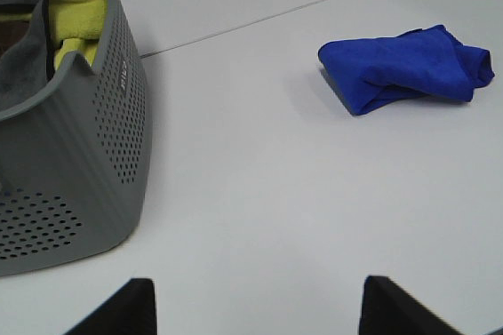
How far above or below the gripper's pointing line is the blue towel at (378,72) in the wrist camera image? up: 2.2 cm
Compute the distance along the gripper's forward axis from the finger tips to the blue towel. ~41.6 cm
Should the hand be moved left or right to match up with the blue towel? right
